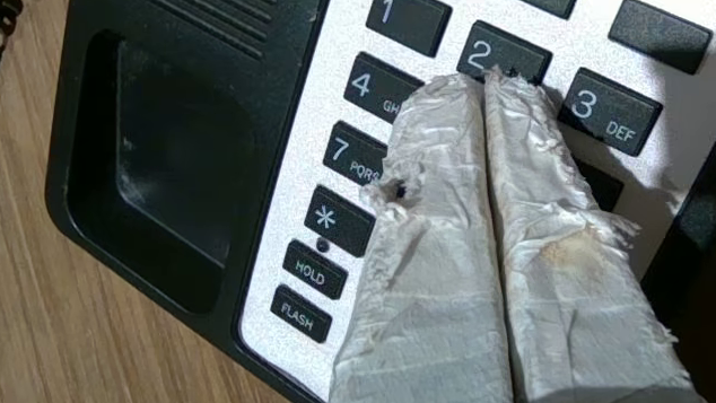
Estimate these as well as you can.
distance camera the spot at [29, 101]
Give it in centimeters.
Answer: approximately 24.5 cm
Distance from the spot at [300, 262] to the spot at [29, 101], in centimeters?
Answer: approximately 13.8 cm
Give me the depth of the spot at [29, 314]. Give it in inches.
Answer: approximately 10.4 in
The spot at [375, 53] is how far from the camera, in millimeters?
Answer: approximately 133 mm
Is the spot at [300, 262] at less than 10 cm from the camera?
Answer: nope
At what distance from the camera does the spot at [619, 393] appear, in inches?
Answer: approximately 2.8 in
